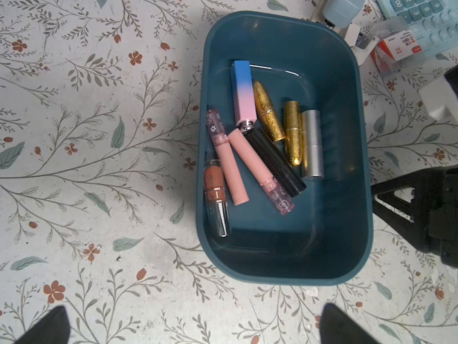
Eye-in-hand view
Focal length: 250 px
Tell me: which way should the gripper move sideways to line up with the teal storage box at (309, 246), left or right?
Right
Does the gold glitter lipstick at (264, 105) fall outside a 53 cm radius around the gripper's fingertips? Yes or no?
No
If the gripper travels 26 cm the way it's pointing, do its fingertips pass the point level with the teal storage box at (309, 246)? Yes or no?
Yes
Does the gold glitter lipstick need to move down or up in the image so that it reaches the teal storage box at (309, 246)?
Down
